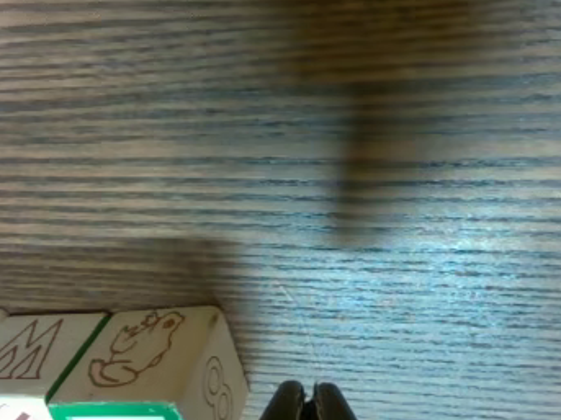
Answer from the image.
Query: Could you estimate how far the spot at pixel (493, 361) is from the camera? A rough figure will do. Tell me briefly.
Result: 120 mm.
Query: What's the z-distance of the spot at pixel (177, 141) from the camera? A rough figure will do. Tell me briefly.
Result: Roughly 110 mm.
Query: Compare the depth of the spot at pixel (215, 157) and the spot at pixel (72, 308); which is closer to the camera? Tell me briefly.
Result: Pretty sure it's the spot at pixel (215, 157).
Query: If you stretched a string from the spot at pixel (493, 361) straight to the spot at pixel (46, 123), how long would it be? A rough figure will do. Tell me briefly.
Result: It comes to 113 mm.
Query: Depth of the spot at pixel (46, 123) from the viewer? A rough figure will do. Tell me briefly.
Result: 114 mm.
